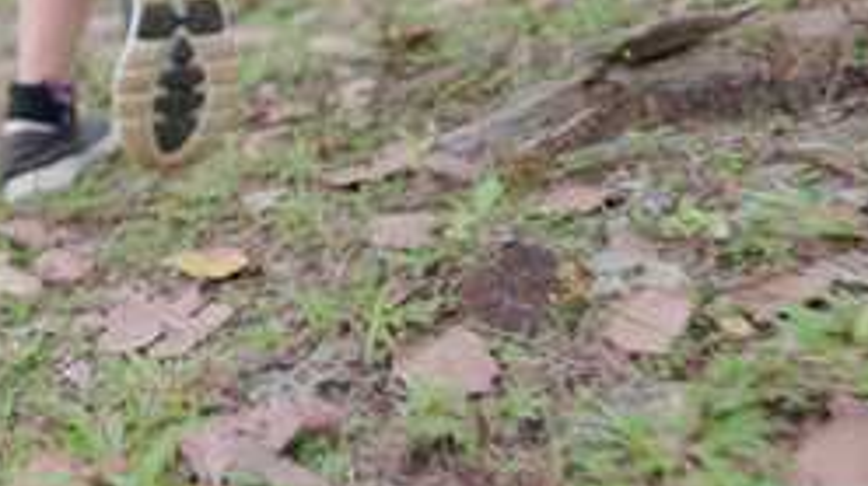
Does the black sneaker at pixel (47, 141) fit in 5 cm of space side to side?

No

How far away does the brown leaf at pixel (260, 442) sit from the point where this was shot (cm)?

Roughly 118 cm

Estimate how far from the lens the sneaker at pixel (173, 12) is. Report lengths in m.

Roughly 1.49 m

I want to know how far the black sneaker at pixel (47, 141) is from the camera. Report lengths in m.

Roughly 1.71 m

